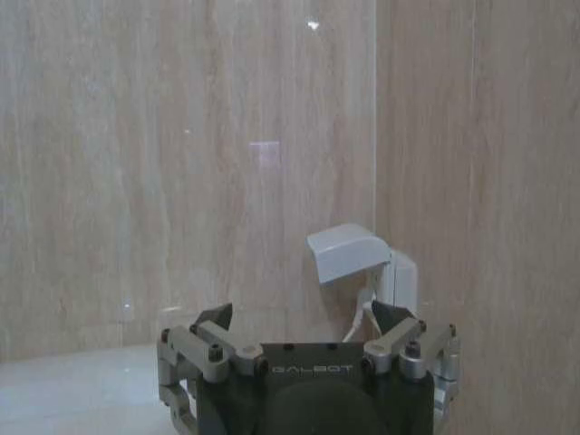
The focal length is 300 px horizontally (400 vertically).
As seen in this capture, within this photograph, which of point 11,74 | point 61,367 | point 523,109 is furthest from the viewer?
point 11,74

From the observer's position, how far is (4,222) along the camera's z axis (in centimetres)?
45.7

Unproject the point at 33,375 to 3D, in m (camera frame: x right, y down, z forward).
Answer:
(-0.339, 0.151, 0.379)

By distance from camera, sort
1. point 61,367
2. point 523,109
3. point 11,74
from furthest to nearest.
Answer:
point 11,74
point 61,367
point 523,109

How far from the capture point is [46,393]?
0.339 m

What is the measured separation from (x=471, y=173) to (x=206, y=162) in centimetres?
38.6

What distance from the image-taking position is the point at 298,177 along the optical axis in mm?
499

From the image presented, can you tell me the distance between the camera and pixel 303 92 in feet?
1.640

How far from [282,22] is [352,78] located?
5.47 inches

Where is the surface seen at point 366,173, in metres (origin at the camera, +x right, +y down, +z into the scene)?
(0.129, -0.063, 0.509)

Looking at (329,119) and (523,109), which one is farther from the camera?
(329,119)

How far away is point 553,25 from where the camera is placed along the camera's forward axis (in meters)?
0.251

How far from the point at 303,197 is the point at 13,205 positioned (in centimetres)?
46.1

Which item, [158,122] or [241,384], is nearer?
[241,384]

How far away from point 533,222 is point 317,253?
239 mm

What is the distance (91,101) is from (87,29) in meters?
0.086

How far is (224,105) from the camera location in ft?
1.604

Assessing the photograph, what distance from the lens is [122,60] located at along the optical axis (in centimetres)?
47.4

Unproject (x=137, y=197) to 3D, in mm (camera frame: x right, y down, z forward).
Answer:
(-255, -31, 478)

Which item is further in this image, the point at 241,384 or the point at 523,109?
the point at 523,109

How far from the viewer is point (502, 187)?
0.309m

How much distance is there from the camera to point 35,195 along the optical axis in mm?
462

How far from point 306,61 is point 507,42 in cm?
29.1
